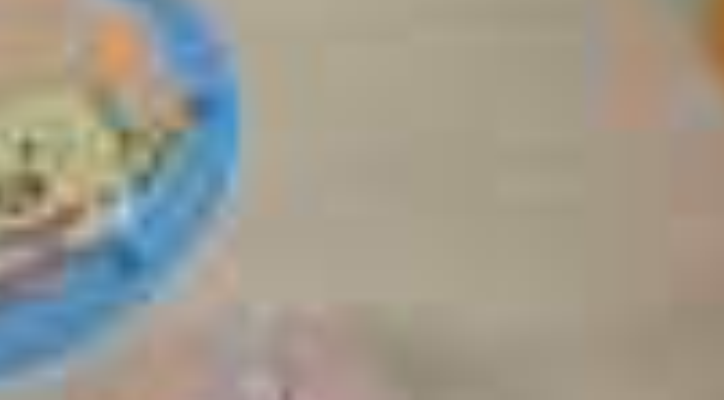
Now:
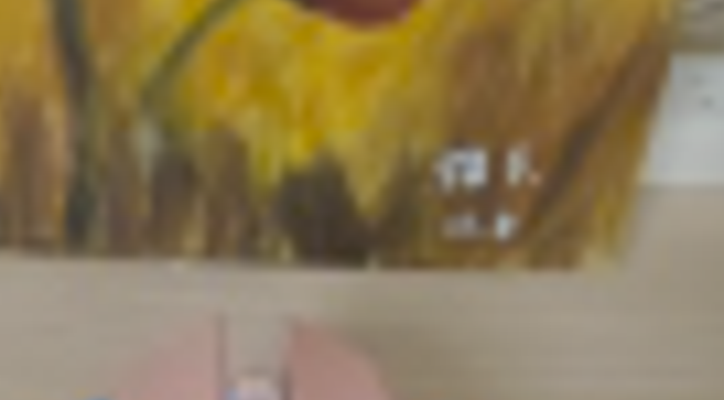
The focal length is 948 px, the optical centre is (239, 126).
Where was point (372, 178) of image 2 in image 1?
out of view
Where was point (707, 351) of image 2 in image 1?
out of view
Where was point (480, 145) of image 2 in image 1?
out of view
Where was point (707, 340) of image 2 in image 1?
out of view
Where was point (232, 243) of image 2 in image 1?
out of view
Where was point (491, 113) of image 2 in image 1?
out of view
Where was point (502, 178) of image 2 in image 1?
out of view
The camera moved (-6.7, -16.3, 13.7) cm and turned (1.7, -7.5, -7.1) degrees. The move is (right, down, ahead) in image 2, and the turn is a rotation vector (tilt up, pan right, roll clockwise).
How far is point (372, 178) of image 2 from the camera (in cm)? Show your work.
Same point in image 1: out of view, so can't triangulate
Estimated depth ≈ 27.3 cm
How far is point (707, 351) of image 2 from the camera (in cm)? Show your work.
Same point in image 1: out of view, so can't triangulate
Estimated depth ≈ 27.9 cm
